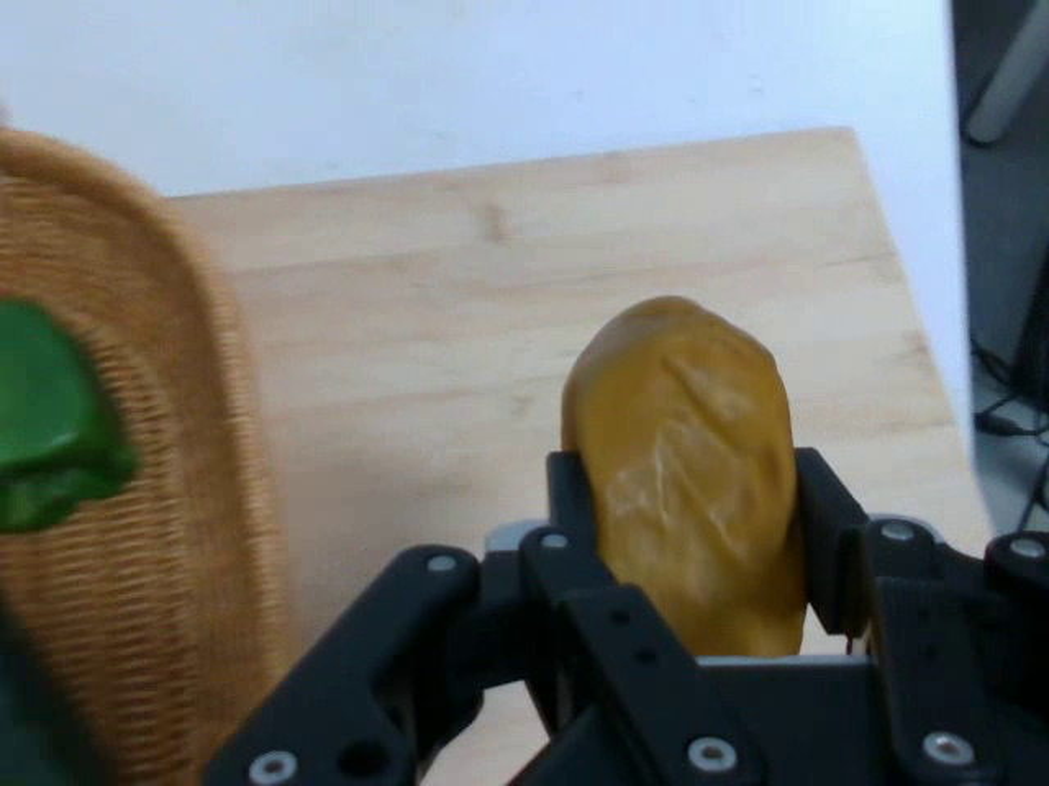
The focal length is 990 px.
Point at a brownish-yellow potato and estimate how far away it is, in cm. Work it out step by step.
Position in the image: (690, 475)
Opposite edges: (590, 486), (796, 471)
Size in the image = sqrt((796 - 590)**2 + (486 - 471)**2) = 207 px
True size ~ 3.9 cm
Depth = focal length * true size / size in the image = 990 * 3.9 / 207 = 18.7 cm
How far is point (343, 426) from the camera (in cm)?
43.3
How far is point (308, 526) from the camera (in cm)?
41.6
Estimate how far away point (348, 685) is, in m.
0.116
